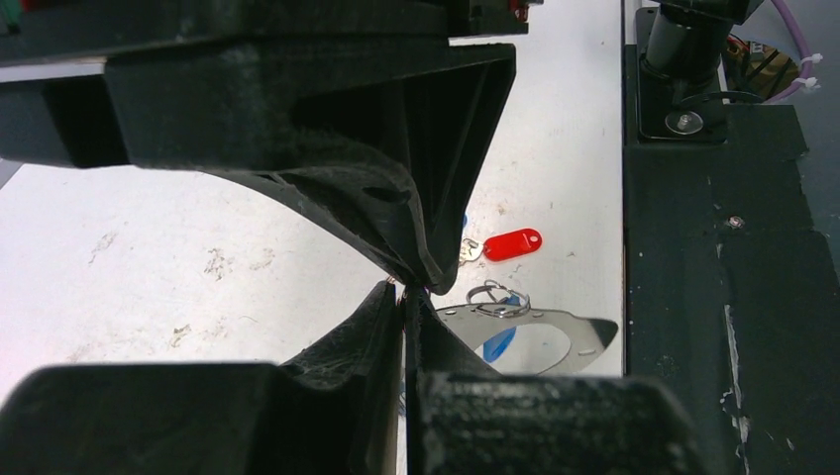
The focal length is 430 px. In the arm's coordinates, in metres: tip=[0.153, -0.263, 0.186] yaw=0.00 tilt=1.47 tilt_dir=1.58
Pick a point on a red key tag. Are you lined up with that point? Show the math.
Red key tag: pixel (505, 246)
Going straight down, the gripper lands at: (402, 291)
Offset right in the picture ≈ 0.048 m
Offset up in the picture ≈ 0.123 m
Picture right, in the arm's axes = (cos(yaw), sin(yaw)) = (cos(0.00), sin(0.00)) = (1.000, 0.000)
Picture up, in the arm's axes = (-sin(yaw), cos(yaw)) = (0.000, 1.000)
Move = offset right × picture right + offset up × picture up = 0.048 × (1.000, 0.000) + 0.123 × (0.000, 1.000) = (0.048, 0.123) m
Goal = tip + move = (0.153, -0.263) + (0.048, 0.123) = (0.201, -0.140) m
Length of the move = √(0.048² + 0.123²) = 0.132 m
Lined up (within 0.02 m)? 0.132 ≥ 0.02, so no
